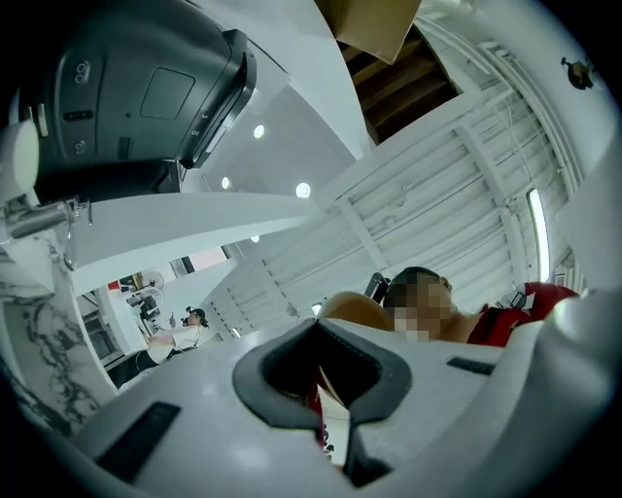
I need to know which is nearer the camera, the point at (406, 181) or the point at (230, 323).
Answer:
the point at (406, 181)
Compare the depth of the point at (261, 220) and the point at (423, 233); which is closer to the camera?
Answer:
the point at (261, 220)
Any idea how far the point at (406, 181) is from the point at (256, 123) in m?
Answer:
3.07 m
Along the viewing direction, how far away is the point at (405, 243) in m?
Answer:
1.66 m
